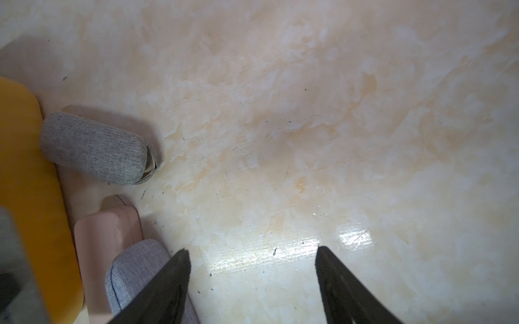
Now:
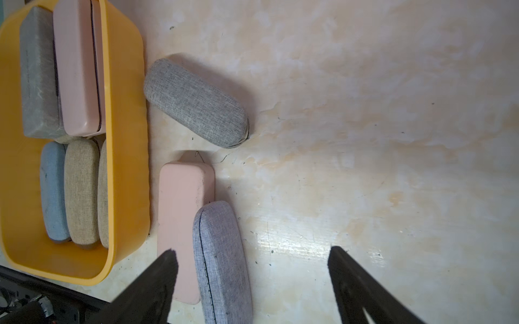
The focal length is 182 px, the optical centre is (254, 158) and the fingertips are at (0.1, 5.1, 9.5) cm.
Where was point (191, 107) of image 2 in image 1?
[85, 154]
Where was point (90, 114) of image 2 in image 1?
out of view
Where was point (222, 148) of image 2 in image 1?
[136, 185]
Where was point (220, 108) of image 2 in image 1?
[114, 147]
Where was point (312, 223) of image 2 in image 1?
[238, 232]
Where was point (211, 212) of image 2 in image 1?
[125, 257]
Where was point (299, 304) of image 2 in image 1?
[248, 320]
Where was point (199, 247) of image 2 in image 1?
[114, 301]
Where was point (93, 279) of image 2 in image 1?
out of view
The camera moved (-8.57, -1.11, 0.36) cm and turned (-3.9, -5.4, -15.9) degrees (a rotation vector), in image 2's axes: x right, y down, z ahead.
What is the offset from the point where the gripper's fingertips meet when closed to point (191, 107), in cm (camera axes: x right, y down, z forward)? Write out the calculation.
In image 1: (85, 154)
Lens distortion: small
Corrected for the turn = (85, 154) rotated by (3.9, 5.4, 15.9) degrees = (121, 101)
Disparity in x = 121 - 191 = -70 px
Pixels from centre = 121 - 254 = -133 px
Depth = (focal length * move right - pixels from centre * move ahead) / disparity = (182 * (-8.57) - (-133) * 0.36) / (-70) = (-1559.74 - (-47.88)) / (-70) = -1511.86 / (-70) = 21.6 cm
Right of the camera ≈ -7.5 cm
Down from the camera ≈ -5.6 cm
From the fingertips = (right, down, depth) - fingertips = (-7.5, -5.6, 21.6) - (0.1, 5.1, 9.5) = (-7.6, -10.7, 12.1) cm
Would the fingertips close on that exact spot? no
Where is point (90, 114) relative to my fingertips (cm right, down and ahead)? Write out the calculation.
In image 1: out of view, so can't triangulate
Estimated depth ≈ 22.5 cm
Right of the camera ≈ -20.4 cm
Down from the camera ≈ -5.0 cm
From the fingertips = (right, down, depth) - fingertips = (-20.4, -5.0, 22.5) - (0.1, 5.1, 9.5) = (-20.5, -10.1, 13.0) cm
Would the fingertips close on that exact spot? no
